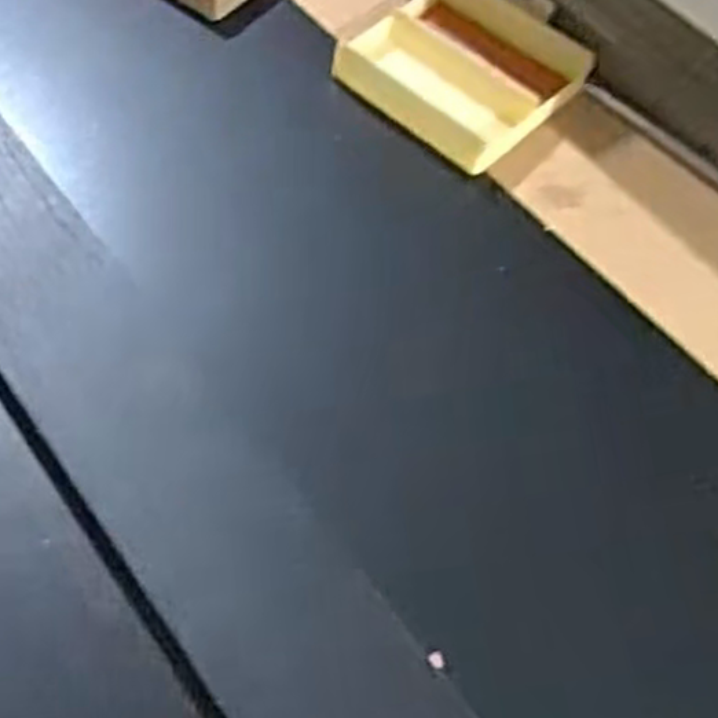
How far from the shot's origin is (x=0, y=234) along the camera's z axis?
1.093 ft

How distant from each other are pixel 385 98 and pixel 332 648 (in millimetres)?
197

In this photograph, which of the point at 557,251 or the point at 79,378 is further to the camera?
the point at 557,251

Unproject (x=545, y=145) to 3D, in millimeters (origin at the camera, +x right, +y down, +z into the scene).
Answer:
(68, -80, 403)

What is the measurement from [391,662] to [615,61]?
0.226 m

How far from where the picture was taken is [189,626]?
0.289m

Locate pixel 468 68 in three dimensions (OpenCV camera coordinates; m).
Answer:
(0.041, -0.110, 0.403)

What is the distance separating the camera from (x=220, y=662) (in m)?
0.285

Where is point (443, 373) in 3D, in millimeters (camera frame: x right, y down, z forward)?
(25, 3, 350)

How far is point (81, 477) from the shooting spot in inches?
11.82

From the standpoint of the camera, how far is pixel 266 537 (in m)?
0.307

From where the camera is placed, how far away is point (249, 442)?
322mm

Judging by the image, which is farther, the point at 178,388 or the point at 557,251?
the point at 557,251

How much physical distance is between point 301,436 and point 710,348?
5.29 inches

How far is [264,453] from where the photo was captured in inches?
12.66

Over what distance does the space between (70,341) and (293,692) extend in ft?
0.386

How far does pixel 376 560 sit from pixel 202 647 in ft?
0.178

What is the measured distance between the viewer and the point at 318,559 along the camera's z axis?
1.009ft

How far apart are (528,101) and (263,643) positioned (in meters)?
0.213

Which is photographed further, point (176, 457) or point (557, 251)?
point (557, 251)

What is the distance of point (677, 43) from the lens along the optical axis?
0.346 m
